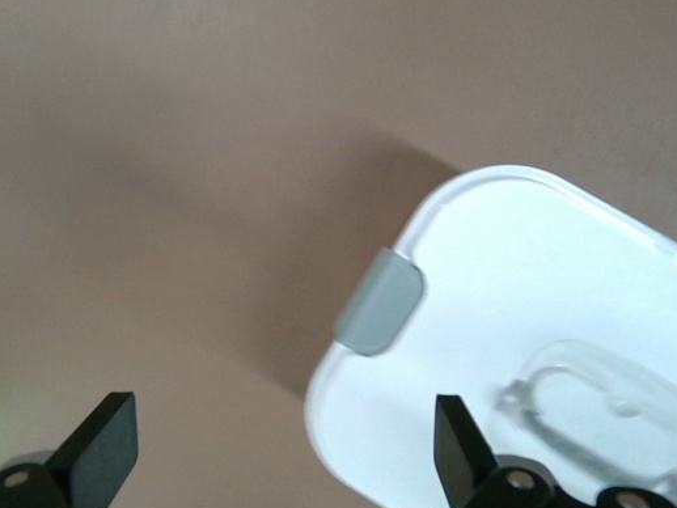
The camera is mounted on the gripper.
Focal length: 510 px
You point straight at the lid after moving 13.0cm to the right and 0.9cm up.
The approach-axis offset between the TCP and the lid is 13.7cm.
